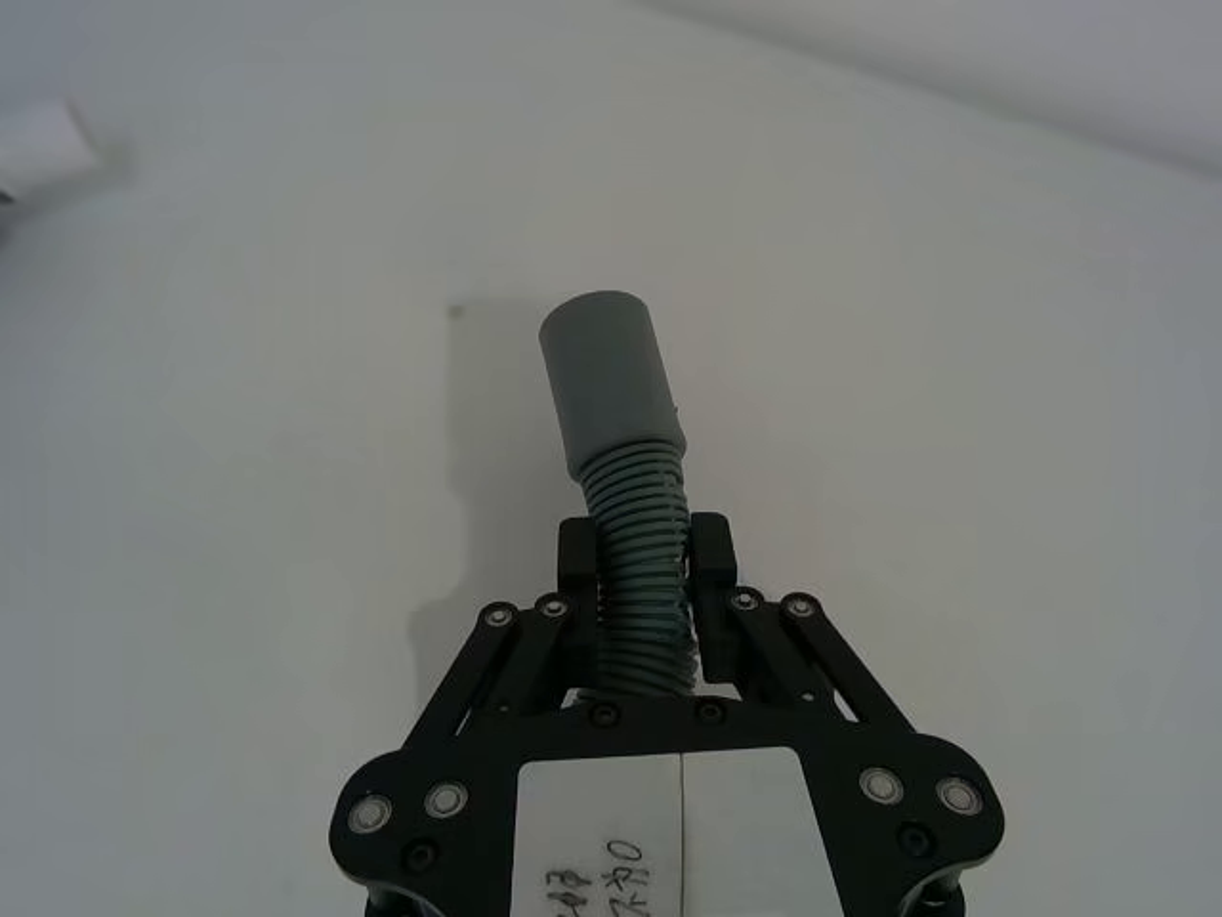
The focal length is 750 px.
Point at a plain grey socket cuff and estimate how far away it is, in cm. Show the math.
Position in the image: (613, 373)
Edge pixels: (553, 394), (663, 368)
Apparent span = √((663 − 553)² + (394 − 368)²) = 113 px
True span ≈ 2.6 cm
Distance = focal length × true span / apparent span = 750 × 2.6 / 113 = 17.3 cm
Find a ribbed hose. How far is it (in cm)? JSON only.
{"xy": [644, 554], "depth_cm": 16.1}
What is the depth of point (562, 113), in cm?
24.0
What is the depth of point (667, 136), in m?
0.238
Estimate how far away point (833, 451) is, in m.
0.205
